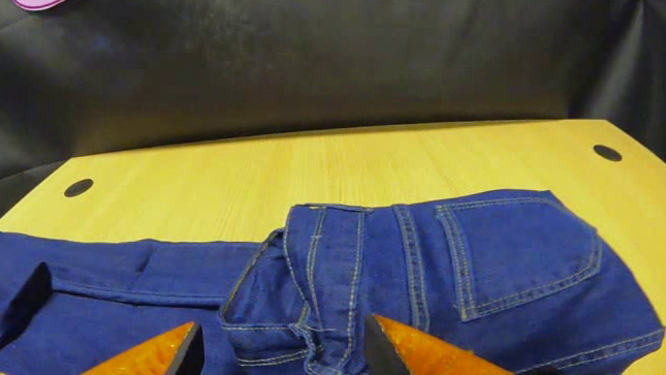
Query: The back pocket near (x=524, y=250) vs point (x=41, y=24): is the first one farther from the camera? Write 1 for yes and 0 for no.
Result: 0
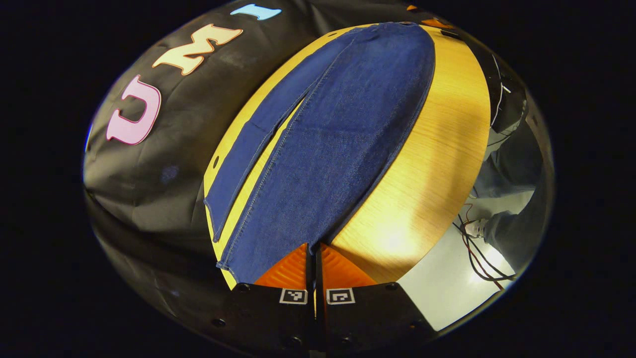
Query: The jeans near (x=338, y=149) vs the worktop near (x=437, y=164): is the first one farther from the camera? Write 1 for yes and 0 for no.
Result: 1
